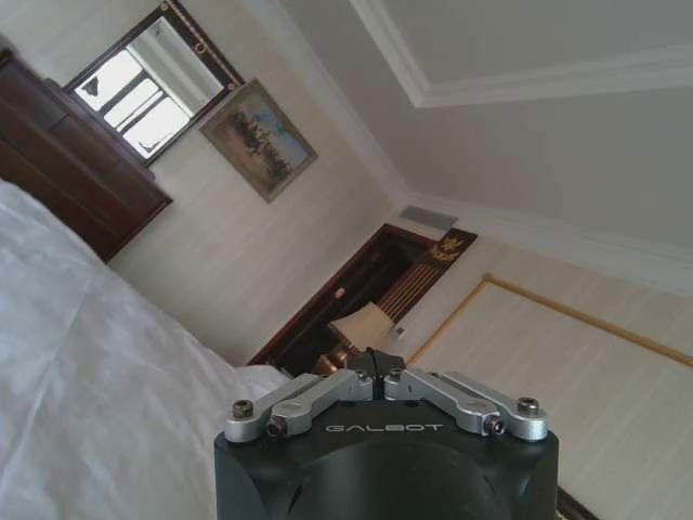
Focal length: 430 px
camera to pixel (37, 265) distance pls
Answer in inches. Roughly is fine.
Roughly 41 in from the viewpoint.
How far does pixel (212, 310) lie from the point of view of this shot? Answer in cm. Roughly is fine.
About 369 cm from the camera.
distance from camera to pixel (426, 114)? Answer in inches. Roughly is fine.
Close to 116 in.
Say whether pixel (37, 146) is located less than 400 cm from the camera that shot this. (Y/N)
Y
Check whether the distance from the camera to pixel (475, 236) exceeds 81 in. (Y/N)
Y
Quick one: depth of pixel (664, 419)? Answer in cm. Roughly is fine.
It's roughly 176 cm from the lens.
